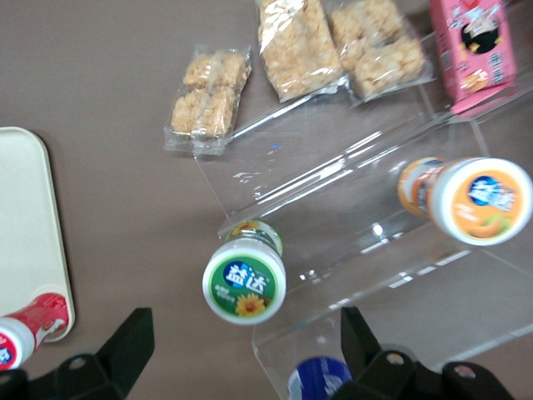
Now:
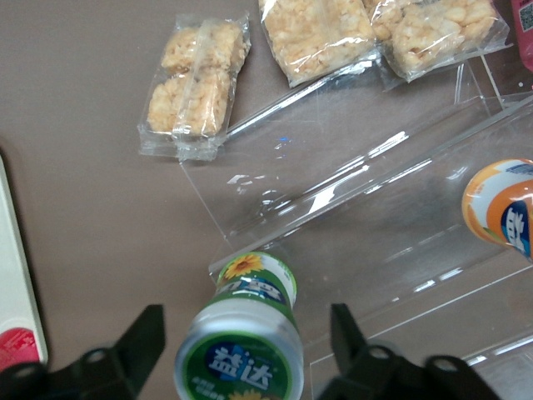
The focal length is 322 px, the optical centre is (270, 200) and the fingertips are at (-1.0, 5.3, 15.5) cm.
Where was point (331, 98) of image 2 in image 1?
[310, 111]
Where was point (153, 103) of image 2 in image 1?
[176, 111]
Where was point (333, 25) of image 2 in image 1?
[312, 59]
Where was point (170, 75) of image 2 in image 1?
[190, 90]
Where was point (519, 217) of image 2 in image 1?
[424, 191]
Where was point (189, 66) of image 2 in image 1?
[205, 84]
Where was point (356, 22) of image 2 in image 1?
[329, 58]
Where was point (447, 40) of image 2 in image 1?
[391, 73]
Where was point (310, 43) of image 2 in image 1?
[295, 71]
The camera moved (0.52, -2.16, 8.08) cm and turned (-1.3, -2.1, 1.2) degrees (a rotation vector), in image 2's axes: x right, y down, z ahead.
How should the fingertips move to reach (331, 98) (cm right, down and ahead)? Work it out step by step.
In image 1: (310, 111)
Lens distortion: small, but the point shifts too little to triangulate reliably
Estimated depth ≈ 27.2 cm
Right of the camera = (x - centre x) × depth / focal length = (331 - 270) × 27.2 / 322 = 5.2 cm
Down from the camera = (y - centre y) × depth / focal length = (98 - 200) × 27.2 / 322 = -8.6 cm
From the fingertips = (right, down, depth) - fingertips = (5.2, -8.6, 27.2) - (-1.0, 5.3, 15.5) = (6.2, -13.9, 11.7) cm
If I closed now, would that point be between the fingertips? no
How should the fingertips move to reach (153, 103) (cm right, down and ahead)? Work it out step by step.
In image 1: (176, 111)
Lens distortion: small
With the camera's turn undone = (176, 111) rotated by (1.3, 2.1, -1.2) degrees = (186, 106)
Shift in x = 186 - 153 = 33 px
Pixels from centre = 186 - 270 = -84 px
Depth = (focal length × move right - pixels from centre × move ahead) / shift = (322 × 0.52 - (-84) × 8.08) / 33 = (167.44 - (-678.72)) / 33 = 846.16 / 33 = 25.6 cm
Right of the camera = (x - centre x) × depth / focal length = (153 - 270) × 25.6 / 322 = -9.3 cm
Down from the camera = (y - centre y) × depth / focal length = (103 - 200) × 25.6 / 322 = -7.7 cm
From the fingertips = (right, down, depth) - fingertips = (-9.3, -7.7, 25.6) - (-1.0, 5.3, 15.5) = (-8.3, -13.0, 10.1) cm
If I closed now, would that point be between the fingertips? no
